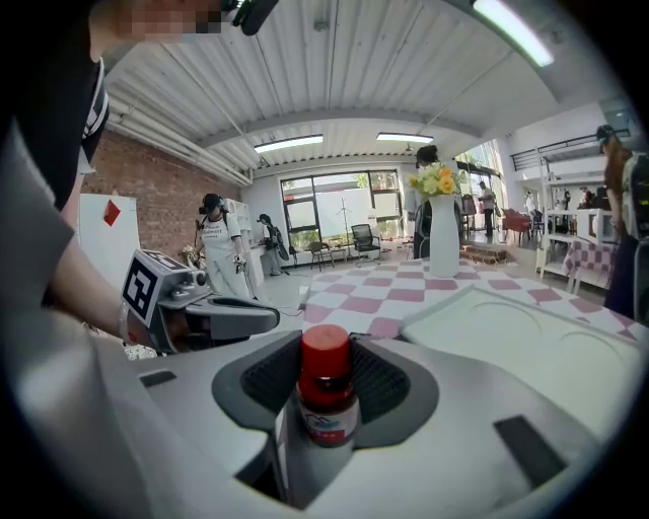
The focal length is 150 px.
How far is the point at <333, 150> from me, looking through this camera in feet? Around 11.4ft
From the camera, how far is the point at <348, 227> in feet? Around 14.1ft
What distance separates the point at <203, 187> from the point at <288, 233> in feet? Around 8.0ft
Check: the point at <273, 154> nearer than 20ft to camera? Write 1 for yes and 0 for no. 1
